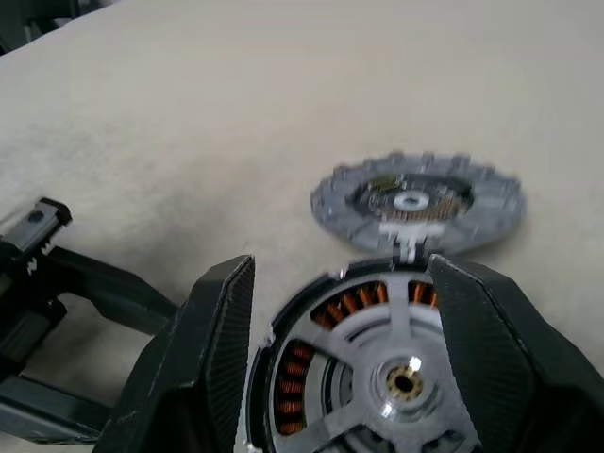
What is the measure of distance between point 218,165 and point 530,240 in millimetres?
181

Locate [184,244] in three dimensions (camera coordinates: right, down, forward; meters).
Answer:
(-0.061, 0.010, 0.199)

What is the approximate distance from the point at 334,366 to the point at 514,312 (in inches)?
2.59

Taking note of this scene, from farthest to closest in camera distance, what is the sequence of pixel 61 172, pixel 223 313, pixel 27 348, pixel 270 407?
pixel 61 172, pixel 27 348, pixel 270 407, pixel 223 313

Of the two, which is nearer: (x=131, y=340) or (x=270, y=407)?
(x=270, y=407)

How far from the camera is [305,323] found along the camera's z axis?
0.13 meters

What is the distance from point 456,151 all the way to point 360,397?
155mm

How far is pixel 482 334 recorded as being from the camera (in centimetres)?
7.3

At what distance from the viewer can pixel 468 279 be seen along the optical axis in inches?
3.20

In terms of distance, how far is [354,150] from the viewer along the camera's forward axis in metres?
0.23

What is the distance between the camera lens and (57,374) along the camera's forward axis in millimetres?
158

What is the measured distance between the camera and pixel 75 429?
4.40 inches

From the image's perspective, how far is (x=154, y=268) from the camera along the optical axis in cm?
19.1

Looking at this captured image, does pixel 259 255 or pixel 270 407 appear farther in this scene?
pixel 259 255

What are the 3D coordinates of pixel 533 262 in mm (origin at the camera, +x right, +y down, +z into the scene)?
(99, 15, 156)

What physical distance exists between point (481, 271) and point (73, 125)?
1.194 ft

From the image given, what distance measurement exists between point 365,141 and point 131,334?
170 millimetres

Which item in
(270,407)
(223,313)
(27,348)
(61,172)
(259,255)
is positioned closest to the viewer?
(223,313)

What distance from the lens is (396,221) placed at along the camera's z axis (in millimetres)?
158

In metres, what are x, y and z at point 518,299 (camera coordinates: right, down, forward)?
(0.042, 0.014, 0.071)

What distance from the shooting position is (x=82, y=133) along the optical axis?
31.8cm

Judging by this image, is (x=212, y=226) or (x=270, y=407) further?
(x=212, y=226)
